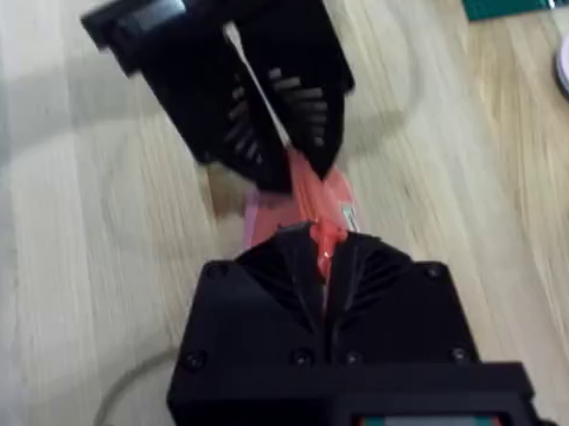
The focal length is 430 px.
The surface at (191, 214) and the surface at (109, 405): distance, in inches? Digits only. 5.4
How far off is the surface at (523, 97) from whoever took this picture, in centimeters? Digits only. 34.4
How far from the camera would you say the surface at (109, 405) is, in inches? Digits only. 11.7
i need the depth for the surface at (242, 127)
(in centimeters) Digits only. 21.8
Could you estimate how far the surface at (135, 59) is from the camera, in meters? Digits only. 0.179
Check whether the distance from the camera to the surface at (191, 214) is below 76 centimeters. Yes.
